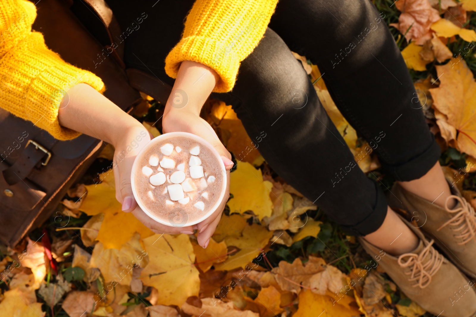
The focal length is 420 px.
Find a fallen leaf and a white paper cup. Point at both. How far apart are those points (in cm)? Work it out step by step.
Fallen leaf: pixel (112, 213), depth ≈ 69.7 cm
White paper cup: pixel (177, 212), depth ≈ 43.6 cm
Gap in the image plane ≈ 15.0 cm
Depth gap = 69.7 - 43.6 = 26.1 cm
Total distance = sqrt(gap in the image plane^2 + depth gap^2) = sqrt(15.0^2 + 26.1^2) = 30.1 cm
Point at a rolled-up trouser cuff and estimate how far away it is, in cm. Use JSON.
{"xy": [415, 164], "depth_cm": 66.1}
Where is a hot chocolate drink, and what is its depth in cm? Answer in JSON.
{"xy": [179, 178], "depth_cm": 42.9}
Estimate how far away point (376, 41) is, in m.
0.594
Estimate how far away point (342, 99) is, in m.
0.652
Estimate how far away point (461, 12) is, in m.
0.849
